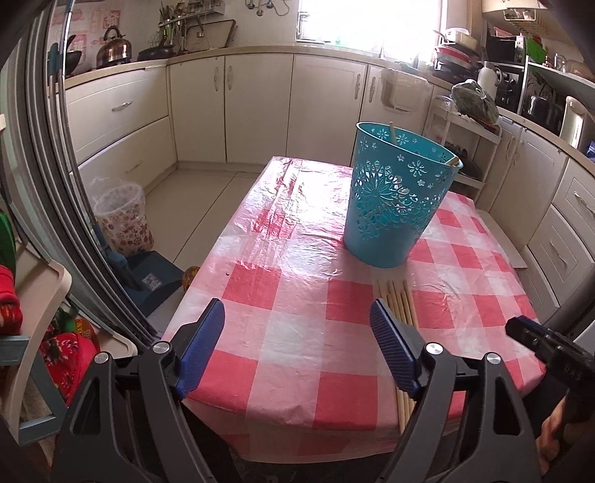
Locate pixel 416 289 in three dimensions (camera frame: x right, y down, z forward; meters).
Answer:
(0.154, 0.062, 0.258)

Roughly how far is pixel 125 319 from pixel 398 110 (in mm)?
1403

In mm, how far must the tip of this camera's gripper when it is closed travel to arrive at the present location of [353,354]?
109

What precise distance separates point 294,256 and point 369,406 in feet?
0.631

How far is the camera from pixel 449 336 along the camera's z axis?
204 millimetres

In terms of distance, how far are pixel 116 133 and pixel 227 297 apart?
1078mm

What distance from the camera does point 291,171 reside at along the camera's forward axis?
456mm

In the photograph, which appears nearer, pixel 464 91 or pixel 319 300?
pixel 319 300

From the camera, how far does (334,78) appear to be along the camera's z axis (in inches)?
36.02

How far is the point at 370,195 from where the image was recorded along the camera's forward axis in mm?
233

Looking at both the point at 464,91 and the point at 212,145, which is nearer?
the point at 464,91

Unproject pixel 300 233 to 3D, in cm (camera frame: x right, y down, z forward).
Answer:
(0.7, -1.2, 31.9)

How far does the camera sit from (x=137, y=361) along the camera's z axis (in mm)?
61

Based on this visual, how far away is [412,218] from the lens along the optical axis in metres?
0.222

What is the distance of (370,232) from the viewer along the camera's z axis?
0.843ft

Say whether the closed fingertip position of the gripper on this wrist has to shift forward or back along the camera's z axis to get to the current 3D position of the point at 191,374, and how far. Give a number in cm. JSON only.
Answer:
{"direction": "back", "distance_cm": 6.4}

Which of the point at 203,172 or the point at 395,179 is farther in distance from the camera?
the point at 203,172

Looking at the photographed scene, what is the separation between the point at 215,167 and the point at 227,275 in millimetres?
1278

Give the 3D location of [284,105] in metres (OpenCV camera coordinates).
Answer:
(-0.059, -0.712, 1.045)

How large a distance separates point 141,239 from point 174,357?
2.932 feet

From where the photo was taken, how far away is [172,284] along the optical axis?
2.274 feet

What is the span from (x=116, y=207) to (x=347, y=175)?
84.6 cm

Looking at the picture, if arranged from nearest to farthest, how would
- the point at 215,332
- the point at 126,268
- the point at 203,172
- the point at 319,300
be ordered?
the point at 215,332 < the point at 319,300 < the point at 126,268 < the point at 203,172

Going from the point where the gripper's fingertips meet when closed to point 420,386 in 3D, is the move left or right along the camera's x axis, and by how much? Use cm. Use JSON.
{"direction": "right", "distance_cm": 4.0}

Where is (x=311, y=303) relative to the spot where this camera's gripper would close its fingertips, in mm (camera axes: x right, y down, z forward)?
(17, 30, 104)

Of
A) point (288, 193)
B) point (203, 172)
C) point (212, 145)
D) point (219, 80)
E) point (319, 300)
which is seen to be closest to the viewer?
point (319, 300)

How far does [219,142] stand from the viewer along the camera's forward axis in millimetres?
1221
